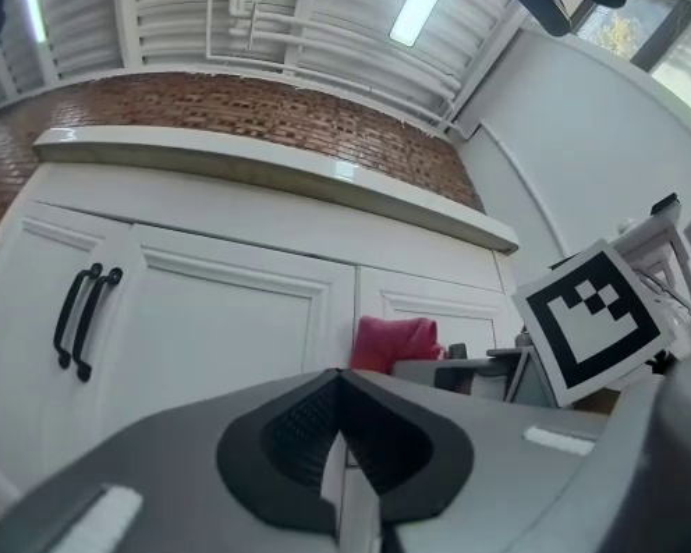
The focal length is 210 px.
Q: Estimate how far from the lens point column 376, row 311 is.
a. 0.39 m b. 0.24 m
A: b
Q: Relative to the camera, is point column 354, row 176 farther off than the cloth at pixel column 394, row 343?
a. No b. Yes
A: b
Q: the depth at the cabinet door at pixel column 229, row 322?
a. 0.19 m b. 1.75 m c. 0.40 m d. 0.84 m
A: a
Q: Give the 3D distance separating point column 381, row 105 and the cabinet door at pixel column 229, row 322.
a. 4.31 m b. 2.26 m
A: b
